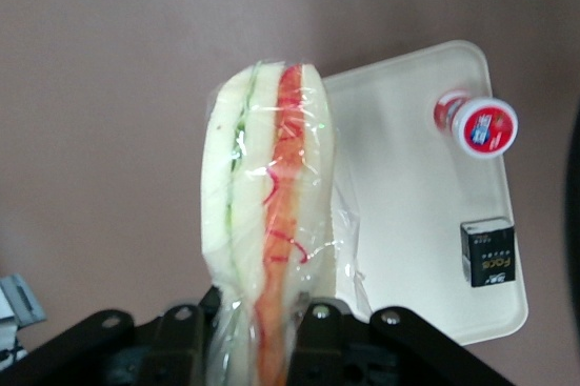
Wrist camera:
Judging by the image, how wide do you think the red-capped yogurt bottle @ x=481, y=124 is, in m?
Maybe 0.054 metres.
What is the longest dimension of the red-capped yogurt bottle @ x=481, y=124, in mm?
around 87 millimetres
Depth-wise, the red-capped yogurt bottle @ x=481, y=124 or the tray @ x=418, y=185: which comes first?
The red-capped yogurt bottle is in front.
